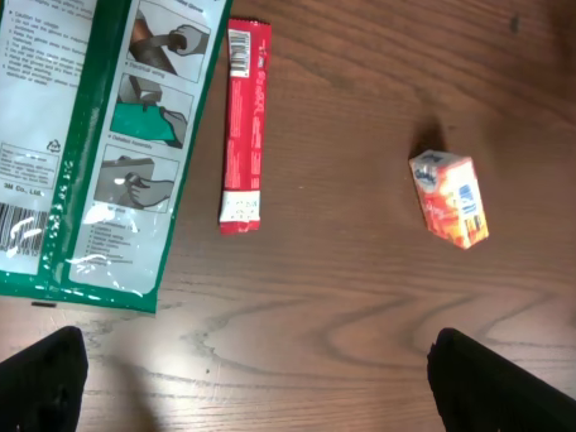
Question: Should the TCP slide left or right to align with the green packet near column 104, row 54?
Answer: left

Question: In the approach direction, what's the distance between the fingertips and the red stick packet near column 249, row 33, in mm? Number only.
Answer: 247

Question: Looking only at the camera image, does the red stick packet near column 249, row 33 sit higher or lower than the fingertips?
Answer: higher

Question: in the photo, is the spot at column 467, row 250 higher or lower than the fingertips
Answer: higher

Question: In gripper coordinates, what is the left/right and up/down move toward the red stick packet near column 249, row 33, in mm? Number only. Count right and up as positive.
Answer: (-4, 54)

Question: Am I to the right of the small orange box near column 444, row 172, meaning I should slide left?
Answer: no

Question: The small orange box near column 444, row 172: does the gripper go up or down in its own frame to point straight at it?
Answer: down

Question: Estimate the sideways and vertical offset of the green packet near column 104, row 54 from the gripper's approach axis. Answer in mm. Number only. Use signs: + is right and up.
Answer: (-96, 44)

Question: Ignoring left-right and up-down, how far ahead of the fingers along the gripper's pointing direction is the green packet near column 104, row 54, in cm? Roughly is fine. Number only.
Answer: 20

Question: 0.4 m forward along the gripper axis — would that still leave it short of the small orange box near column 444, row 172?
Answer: no

